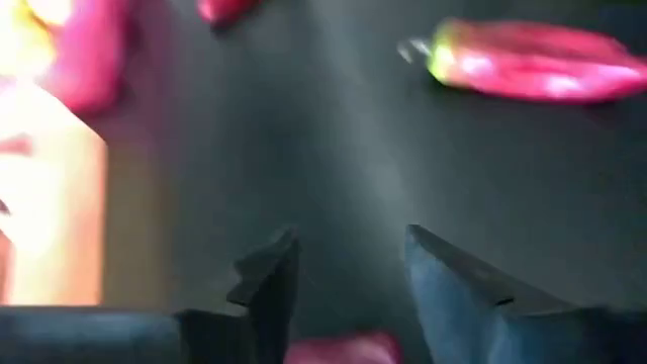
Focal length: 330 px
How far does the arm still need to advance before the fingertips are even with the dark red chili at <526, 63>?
Approximately 12.0 cm.
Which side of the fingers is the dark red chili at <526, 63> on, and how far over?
Approximately 11.4 cm to the right.
